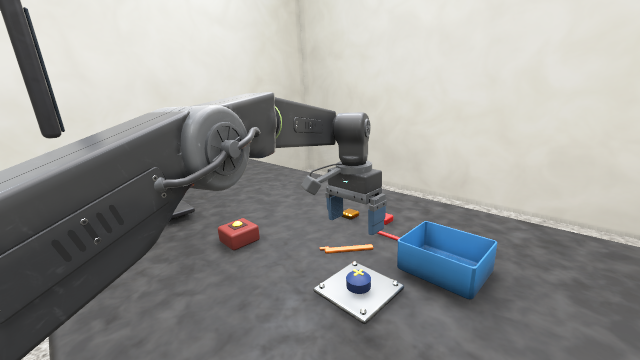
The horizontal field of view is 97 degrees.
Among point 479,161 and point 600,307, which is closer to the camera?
point 600,307

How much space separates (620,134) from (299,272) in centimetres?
274.6

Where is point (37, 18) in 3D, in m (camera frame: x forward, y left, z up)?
(2.361, 2.343, 1.340)

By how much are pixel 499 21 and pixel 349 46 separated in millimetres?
1697

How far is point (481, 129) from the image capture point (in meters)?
2.773

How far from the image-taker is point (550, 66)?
2.301 m

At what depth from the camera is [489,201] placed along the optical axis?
2875mm

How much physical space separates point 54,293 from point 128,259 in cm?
4.0

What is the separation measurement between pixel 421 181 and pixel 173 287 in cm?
312.5

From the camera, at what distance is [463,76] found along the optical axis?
2776 mm

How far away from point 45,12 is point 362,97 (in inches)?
124.07

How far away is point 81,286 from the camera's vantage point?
166mm

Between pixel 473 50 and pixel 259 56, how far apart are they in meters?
2.559

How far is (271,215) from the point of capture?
1019mm

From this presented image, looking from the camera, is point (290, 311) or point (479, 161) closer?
point (290, 311)

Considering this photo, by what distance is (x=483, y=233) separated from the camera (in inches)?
32.06

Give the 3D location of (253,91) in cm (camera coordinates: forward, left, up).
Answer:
(383.6, 89.6, 119.2)

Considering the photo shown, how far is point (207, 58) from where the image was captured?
3.352m

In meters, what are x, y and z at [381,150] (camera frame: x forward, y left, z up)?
(3.667, -0.792, 0.380)

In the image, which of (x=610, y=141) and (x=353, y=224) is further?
(x=610, y=141)

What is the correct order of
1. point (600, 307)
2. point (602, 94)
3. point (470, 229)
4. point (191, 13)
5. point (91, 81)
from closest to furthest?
point (600, 307) → point (470, 229) → point (602, 94) → point (91, 81) → point (191, 13)

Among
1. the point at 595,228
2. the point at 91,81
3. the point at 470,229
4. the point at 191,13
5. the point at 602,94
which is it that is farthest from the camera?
the point at 191,13

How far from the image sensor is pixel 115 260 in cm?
18.2
